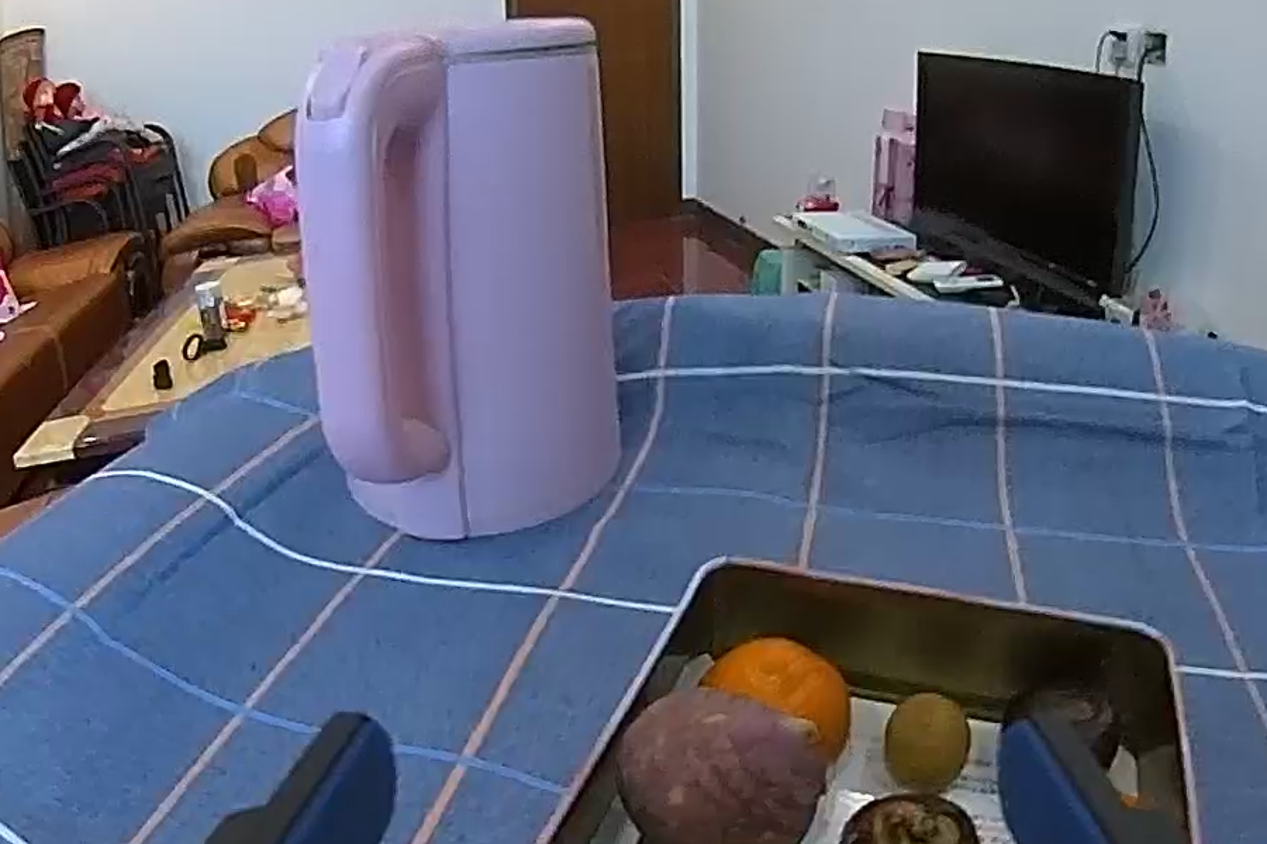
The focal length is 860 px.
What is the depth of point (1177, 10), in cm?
130.8
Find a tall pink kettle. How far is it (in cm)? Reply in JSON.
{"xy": [446, 154], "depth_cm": 29.2}
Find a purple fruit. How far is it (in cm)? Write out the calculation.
Position in the image: (720, 775)
Opposite edges: (619, 756), (817, 806)
Apparent size = √((817 - 619)² + (806 - 756)²) = 204 px
Real size ≈ 4.7 cm
Depth = focal length × real size / apparent size = 860 × 4.7 / 204 = 19.8 cm
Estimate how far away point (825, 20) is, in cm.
270.9
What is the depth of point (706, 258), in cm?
373.6
